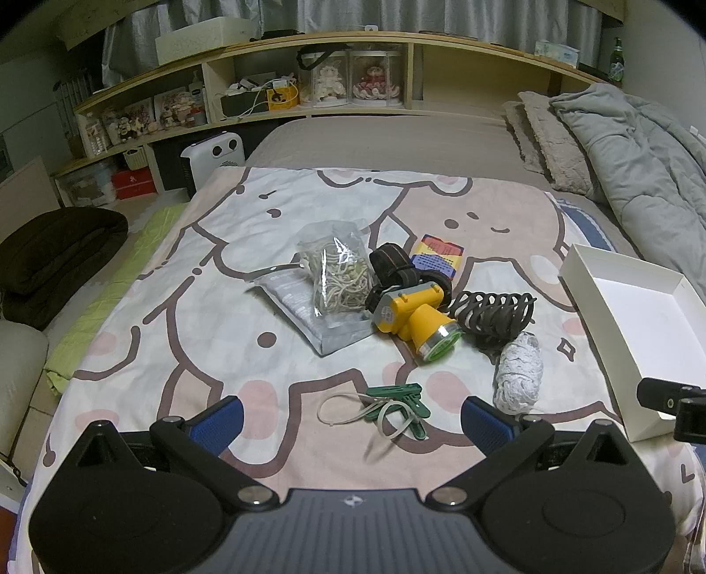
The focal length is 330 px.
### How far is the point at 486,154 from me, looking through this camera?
30.2 inches

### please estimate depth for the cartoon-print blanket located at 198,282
15.2 inches

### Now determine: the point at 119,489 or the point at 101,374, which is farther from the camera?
The point at 101,374

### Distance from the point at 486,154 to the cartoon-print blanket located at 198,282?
31.2 inches

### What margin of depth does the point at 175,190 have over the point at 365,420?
35.0 inches

